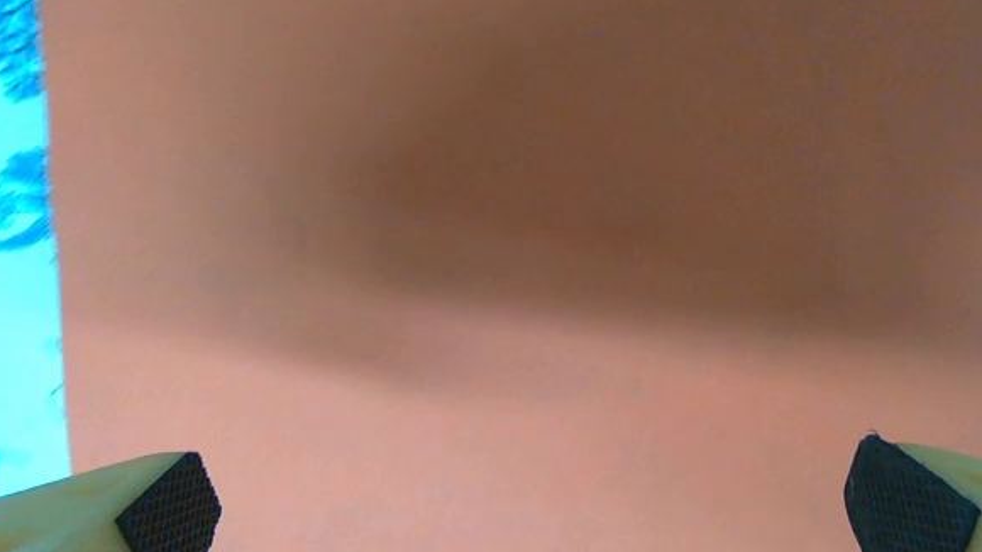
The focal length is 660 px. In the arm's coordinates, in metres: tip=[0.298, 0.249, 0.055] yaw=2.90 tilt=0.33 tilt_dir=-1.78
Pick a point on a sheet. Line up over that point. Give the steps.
Sheet: at (540, 160)
Where the gripper would land: (535, 378)
Offset right in the image: about 0.002 m
Offset up in the image: about 0.044 m
Image right, in the arm's axes = (cos(yaw), sin(yaw)) = (cos(2.90), sin(2.90)) = (-0.971, 0.239)
Image up, in the arm's axes = (-sin(yaw), cos(yaw)) = (-0.239, -0.971)
Move = offset right * image right + offset up * image up = 0.002 * (-0.971, 0.239) + 0.044 * (-0.239, -0.971) = (-0.012, -0.042) m
Target = tip + move = (0.298, 0.249) + (-0.012, -0.042) = (0.286, 0.207) m
Distance to move = sqrt((-0.012)^2 + (-0.042)^2) = 0.044 m
Already lined up (within 0.02 m)? 0.044 >= 0.02, so no
